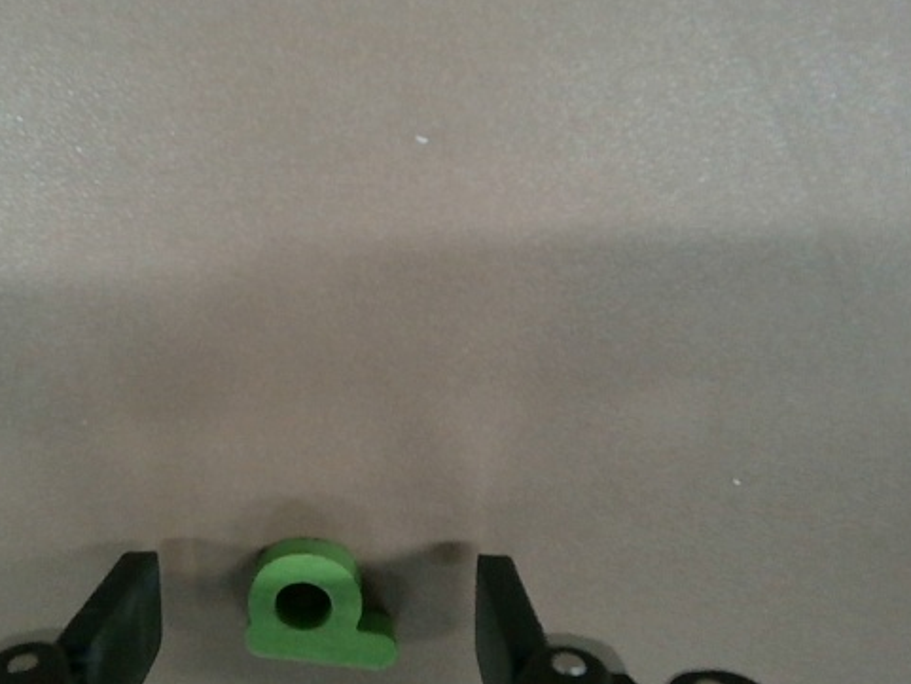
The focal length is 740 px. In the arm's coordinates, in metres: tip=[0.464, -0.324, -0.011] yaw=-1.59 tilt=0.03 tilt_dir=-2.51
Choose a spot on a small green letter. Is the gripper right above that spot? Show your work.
Small green letter: at (315, 603)
Going straight down, the gripper lands at: (316, 611)
Error right in the picture ≈ 0.000 m
Error up in the picture ≈ 0.005 m
Picture right, in the arm's axes = (cos(yaw), sin(yaw)) = (cos(-1.59), sin(-1.59)) = (-0.019, -1.000)
Picture up, in the arm's axes = (-sin(yaw), cos(yaw)) = (1.000, -0.019)
Move = error right * picture right + error up * picture up = 0.000 * (-0.019, -1.000) + 0.005 * (1.000, -0.019) = (0.005, 0.000) m
Goal = tip + move = (0.464, -0.324) + (0.005, 0.000) = (0.469, -0.324) m
Length of the move = sqrt(0.005^2 + 0.000^2) = 0.005 m
Lined up (within 0.02 m)? 0.005 < 0.02, so yes
